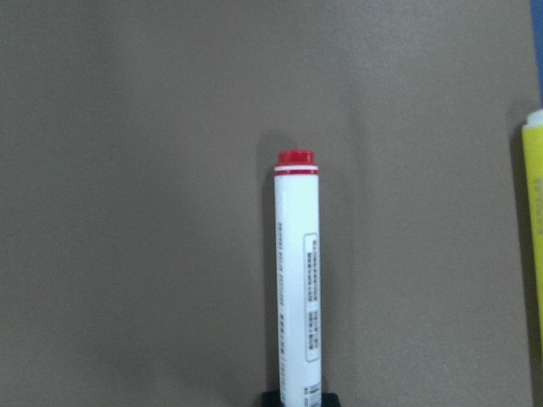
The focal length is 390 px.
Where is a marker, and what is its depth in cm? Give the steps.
Location: (297, 170)
Opposite edges: (278, 278), (319, 278)
Apparent size = 319 - 278 = 41 px
True size ≈ 1.4 cm
Distance from the camera = focal length × true size / apparent size = 390 × 1.4 / 41 = 13.3 cm
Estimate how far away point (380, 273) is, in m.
0.153
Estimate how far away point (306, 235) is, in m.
0.132
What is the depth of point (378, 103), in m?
0.150
